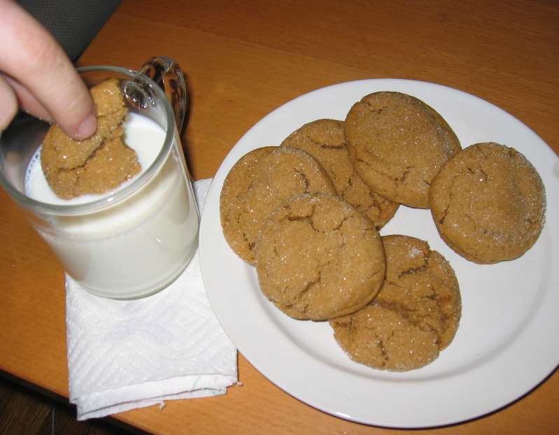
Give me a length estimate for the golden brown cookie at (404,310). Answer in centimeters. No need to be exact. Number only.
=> 7
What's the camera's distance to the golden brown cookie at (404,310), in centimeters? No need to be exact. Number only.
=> 34
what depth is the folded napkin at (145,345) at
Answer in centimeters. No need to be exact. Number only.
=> 34
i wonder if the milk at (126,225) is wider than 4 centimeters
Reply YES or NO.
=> YES.
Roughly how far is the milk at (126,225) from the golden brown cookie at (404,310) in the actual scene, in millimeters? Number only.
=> 159
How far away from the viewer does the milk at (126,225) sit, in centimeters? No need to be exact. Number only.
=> 30
